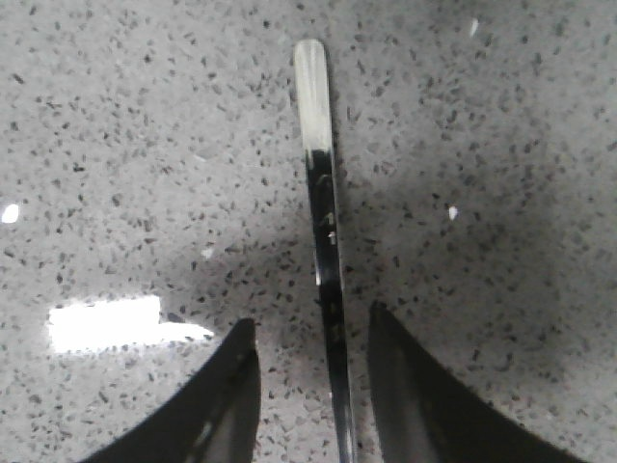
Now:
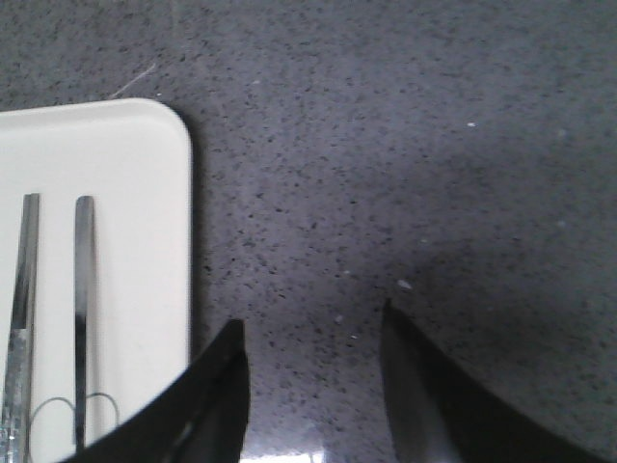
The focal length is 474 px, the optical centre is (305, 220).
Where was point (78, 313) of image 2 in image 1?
out of view
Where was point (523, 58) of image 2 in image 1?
out of view
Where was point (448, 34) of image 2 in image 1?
out of view
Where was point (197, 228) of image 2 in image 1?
out of view
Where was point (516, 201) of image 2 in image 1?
[376, 169]
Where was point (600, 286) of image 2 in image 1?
[501, 324]
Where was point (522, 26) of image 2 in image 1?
out of view
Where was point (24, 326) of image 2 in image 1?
out of view
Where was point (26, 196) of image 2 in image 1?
out of view
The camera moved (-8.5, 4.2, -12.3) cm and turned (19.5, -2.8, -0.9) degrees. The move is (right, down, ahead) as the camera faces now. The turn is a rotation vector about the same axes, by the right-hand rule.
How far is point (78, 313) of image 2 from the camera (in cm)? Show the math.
In image 1: out of view, so can't triangulate
Depth ≈ 25.4 cm
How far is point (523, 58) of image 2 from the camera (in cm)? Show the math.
In image 1: out of view, so can't triangulate
Depth ≈ 27.3 cm
